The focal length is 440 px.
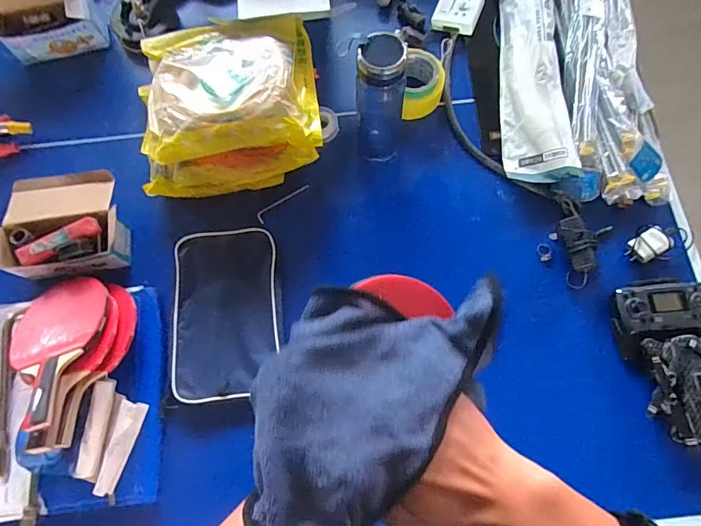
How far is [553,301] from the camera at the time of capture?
74.0cm

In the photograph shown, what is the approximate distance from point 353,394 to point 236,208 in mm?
563

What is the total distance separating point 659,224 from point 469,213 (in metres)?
0.309

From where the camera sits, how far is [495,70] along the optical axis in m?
0.837

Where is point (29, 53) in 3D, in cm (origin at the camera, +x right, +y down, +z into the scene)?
(-61.2, -40.0, 84.0)

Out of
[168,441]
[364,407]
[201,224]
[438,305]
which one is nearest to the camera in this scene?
[364,407]

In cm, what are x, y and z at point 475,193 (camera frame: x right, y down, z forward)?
(22.3, -12.5, 78.3)

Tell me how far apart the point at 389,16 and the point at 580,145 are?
46.6cm

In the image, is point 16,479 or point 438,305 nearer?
point 438,305

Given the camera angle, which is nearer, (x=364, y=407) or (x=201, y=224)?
(x=364, y=407)

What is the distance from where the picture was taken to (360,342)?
0.294 meters

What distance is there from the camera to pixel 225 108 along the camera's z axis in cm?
66.6

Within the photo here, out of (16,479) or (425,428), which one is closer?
(425,428)

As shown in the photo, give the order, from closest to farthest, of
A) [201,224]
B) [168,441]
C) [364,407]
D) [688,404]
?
1. [364,407]
2. [688,404]
3. [168,441]
4. [201,224]

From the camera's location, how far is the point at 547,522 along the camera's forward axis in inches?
11.24

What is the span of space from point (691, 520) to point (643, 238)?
418 millimetres

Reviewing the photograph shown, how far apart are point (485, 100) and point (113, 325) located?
0.745 metres

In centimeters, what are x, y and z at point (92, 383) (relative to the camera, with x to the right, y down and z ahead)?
(-37.6, 17.5, 64.0)

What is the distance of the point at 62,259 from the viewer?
2.240ft

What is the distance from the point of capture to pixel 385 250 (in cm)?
77.5

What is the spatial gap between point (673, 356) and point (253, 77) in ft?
2.487

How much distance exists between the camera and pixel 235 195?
2.535 feet

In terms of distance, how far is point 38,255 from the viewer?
671 millimetres
